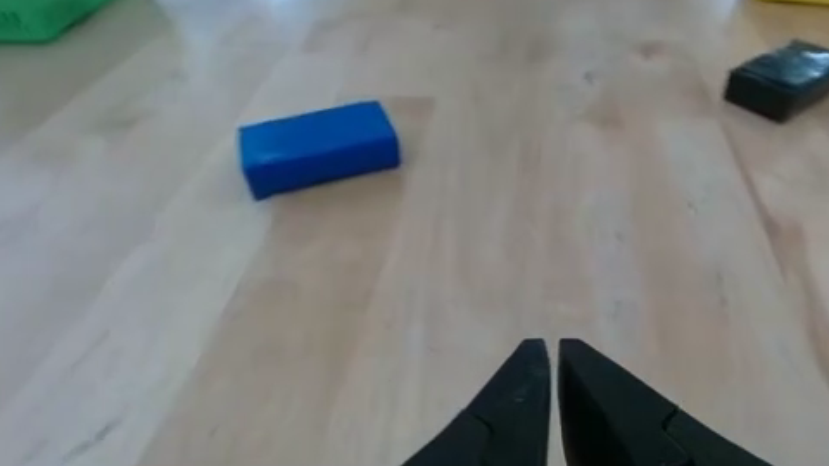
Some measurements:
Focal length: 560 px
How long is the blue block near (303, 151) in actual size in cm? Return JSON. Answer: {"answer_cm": 6.0}
